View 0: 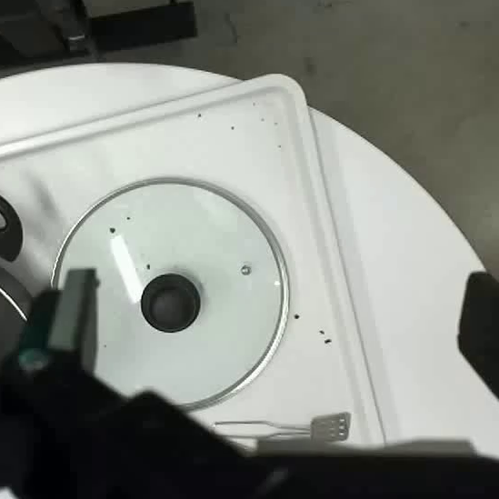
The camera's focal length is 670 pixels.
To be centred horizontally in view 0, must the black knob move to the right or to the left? right
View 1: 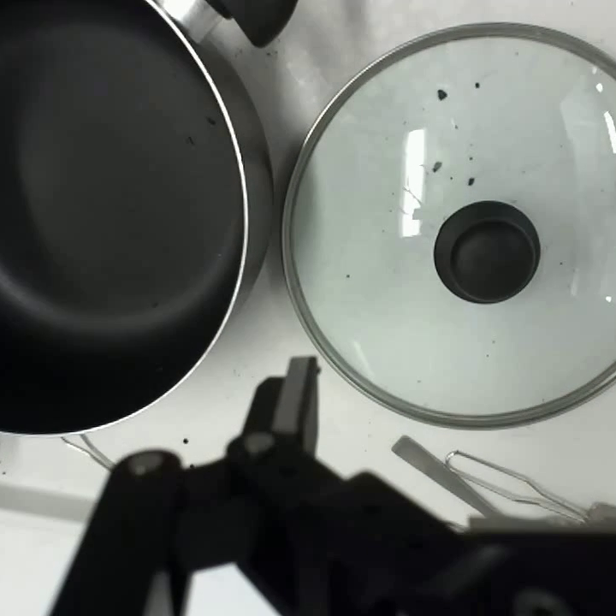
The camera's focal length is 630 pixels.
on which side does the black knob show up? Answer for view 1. right
